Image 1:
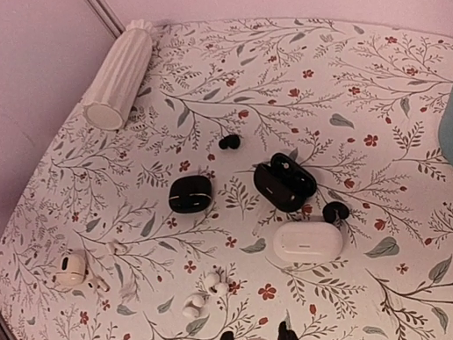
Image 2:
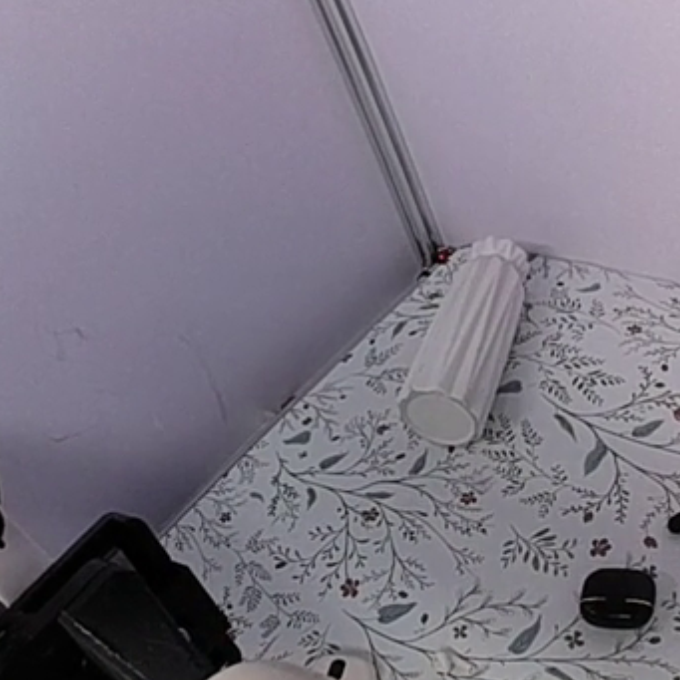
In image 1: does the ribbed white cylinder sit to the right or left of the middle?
left

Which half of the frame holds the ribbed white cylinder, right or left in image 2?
right

